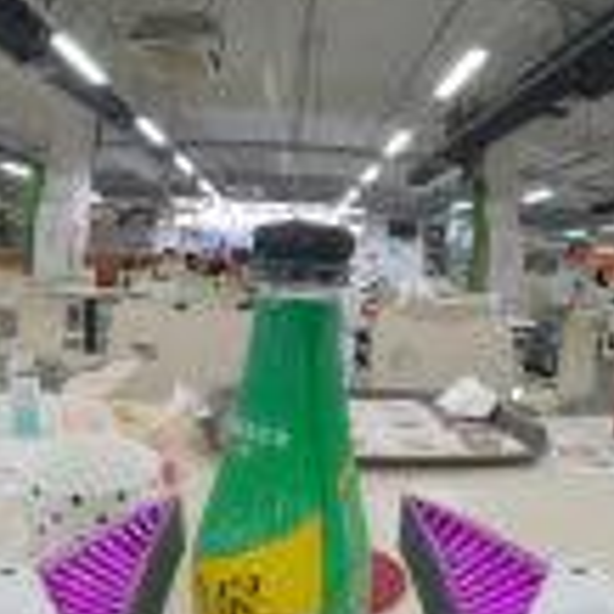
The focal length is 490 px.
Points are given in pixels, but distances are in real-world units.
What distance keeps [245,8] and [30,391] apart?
4.604 m

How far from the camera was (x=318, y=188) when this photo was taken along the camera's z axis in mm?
7267

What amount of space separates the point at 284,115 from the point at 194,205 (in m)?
1.842

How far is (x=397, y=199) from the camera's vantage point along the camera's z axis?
23.549ft

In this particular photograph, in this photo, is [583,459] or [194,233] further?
[194,233]

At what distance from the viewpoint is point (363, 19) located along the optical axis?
4.049 metres

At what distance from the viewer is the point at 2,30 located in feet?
9.653

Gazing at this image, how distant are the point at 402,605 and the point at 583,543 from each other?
0.575 feet

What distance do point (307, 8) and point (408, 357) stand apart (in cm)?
412.0

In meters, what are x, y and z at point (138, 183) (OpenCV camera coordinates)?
(-2.532, -1.878, 6.953)

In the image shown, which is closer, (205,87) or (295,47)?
(295,47)

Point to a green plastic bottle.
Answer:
(284, 481)

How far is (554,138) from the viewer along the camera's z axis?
219.85 inches

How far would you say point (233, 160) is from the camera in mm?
7129

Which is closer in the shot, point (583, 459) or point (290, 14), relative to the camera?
point (583, 459)

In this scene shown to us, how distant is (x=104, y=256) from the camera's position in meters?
6.321

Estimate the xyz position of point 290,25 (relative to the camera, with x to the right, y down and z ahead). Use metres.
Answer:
(-0.149, -2.710, 4.180)

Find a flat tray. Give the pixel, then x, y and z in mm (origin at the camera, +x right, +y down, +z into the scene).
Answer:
[436,425], at (172, 156, 625)

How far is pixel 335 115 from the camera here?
642.6 cm
